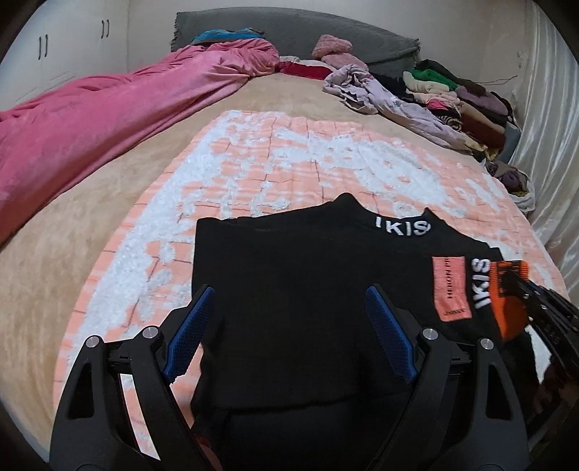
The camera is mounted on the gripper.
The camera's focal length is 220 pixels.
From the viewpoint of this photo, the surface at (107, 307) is 14.0 centimetres away.
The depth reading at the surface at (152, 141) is 38.0 centimetres.
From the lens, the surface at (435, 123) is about 66.0 centimetres away.
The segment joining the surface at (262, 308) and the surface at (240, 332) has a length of 2.3 centimetres.
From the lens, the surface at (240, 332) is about 13.4 centimetres away.
